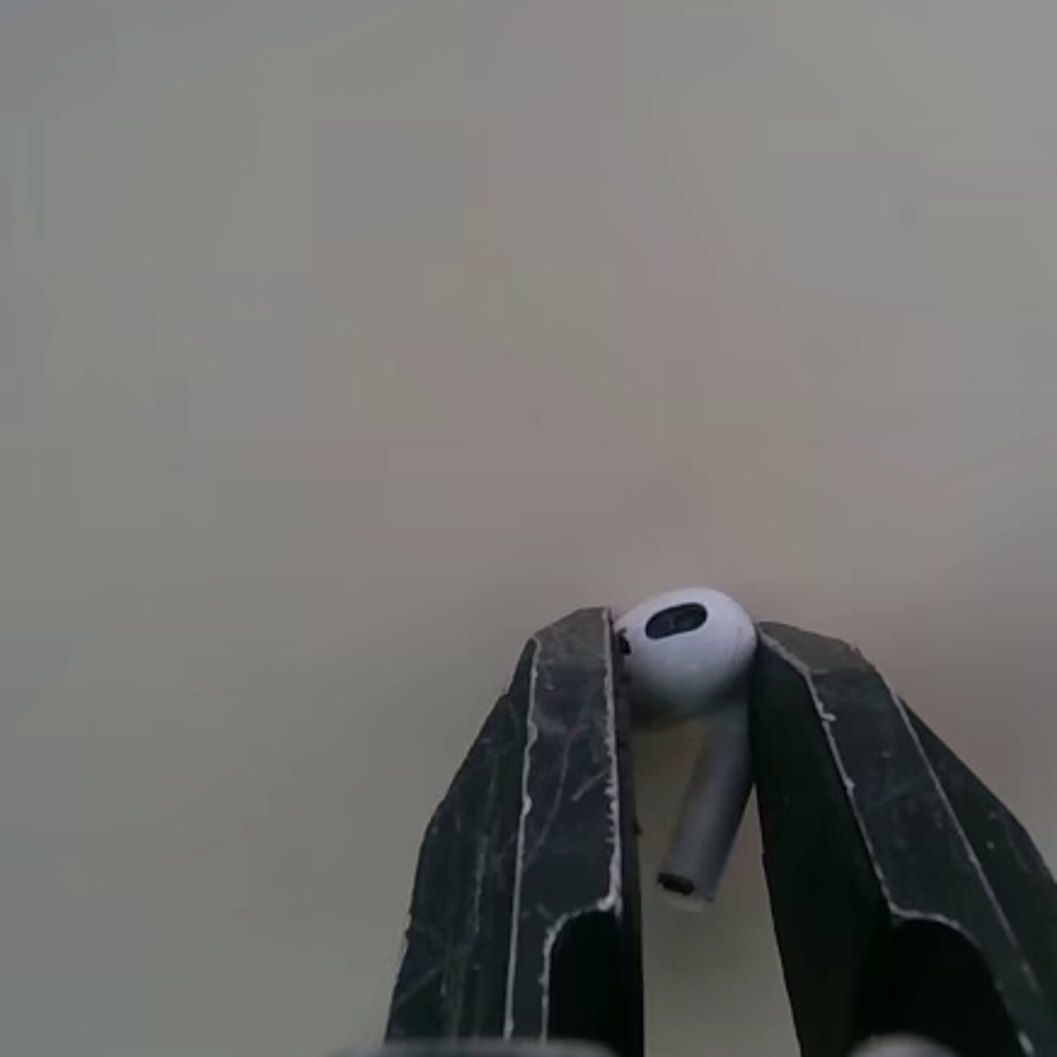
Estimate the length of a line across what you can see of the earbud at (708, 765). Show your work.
Real span ~ 2.7 cm
Edges: (680, 592), (725, 866)
Span in the image = sqrt((725 - 680)**2 + (866 - 592)**2) = 278 px
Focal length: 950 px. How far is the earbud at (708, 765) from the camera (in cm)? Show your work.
Depth = focal length * real span / span in the image = 950 * 2.7 / 278 = 9.2 cm
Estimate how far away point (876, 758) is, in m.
0.07
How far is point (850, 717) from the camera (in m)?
0.07
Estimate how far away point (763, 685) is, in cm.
9.2
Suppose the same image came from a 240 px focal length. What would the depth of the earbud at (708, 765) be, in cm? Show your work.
Depth = focal length * real span / span in the image = 240 * 2.7 / 278 = 2.3 cm
